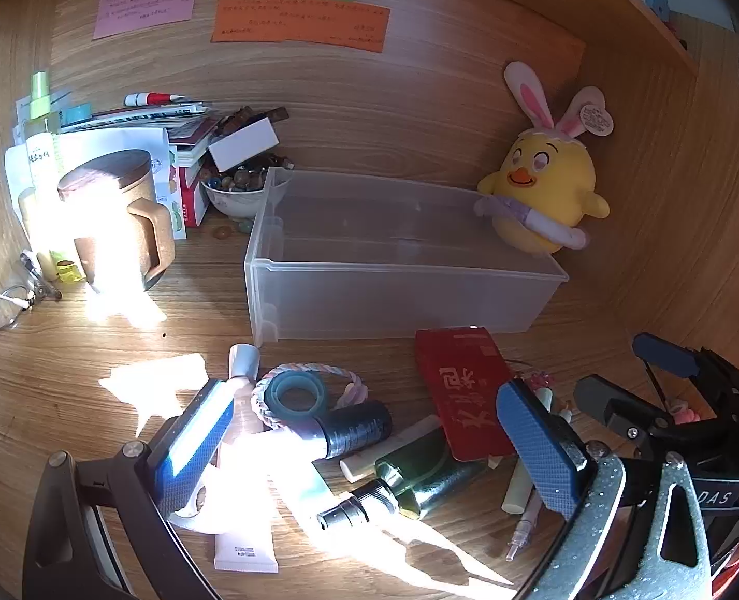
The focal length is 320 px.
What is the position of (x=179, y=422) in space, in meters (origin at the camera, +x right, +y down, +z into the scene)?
(-0.055, 0.036, 0.076)

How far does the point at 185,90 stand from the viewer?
0.280 m

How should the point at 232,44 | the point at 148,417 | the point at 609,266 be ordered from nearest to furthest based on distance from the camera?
1. the point at 148,417
2. the point at 232,44
3. the point at 609,266

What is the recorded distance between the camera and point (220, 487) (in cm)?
13.8

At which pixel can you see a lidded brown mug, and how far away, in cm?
(112,216), 17.3 cm

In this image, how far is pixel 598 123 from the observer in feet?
1.006

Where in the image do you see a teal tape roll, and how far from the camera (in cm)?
(297, 397), 20.2 cm

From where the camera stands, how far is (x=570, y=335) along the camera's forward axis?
11.81 inches

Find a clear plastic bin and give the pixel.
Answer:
(402,288)

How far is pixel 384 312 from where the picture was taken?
230mm

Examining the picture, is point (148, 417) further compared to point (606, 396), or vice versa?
point (148, 417)

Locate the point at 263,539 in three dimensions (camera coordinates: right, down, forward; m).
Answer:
(-0.054, 0.125, 0.125)

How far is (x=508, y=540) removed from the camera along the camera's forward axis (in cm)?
14.3

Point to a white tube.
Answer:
[243, 537]

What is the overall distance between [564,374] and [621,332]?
0.165 meters

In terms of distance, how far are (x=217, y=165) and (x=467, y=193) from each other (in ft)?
0.926

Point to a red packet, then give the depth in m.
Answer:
[462, 392], 0.179 m

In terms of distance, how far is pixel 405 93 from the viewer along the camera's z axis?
0.351 meters

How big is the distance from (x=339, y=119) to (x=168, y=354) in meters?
0.335

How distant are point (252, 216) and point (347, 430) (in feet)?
0.855

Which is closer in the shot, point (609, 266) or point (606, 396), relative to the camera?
point (606, 396)

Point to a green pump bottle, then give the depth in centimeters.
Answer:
[418, 480], 13.8 centimeters

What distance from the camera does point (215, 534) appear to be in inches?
4.69
